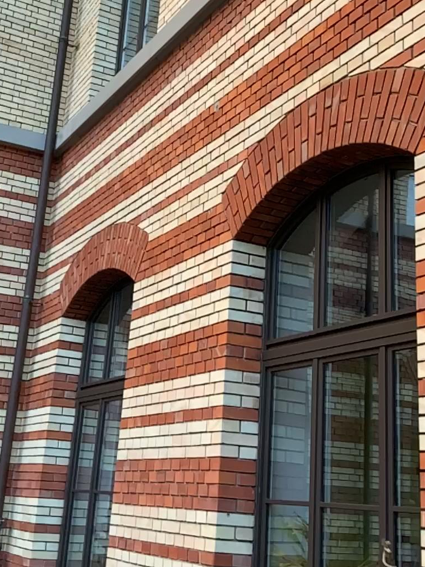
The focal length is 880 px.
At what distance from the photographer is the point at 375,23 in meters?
4.43

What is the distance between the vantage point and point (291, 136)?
4.86 meters

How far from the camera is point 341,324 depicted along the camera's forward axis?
464 cm

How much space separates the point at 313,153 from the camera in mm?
4745

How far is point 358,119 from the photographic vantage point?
441cm

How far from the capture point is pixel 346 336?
461cm
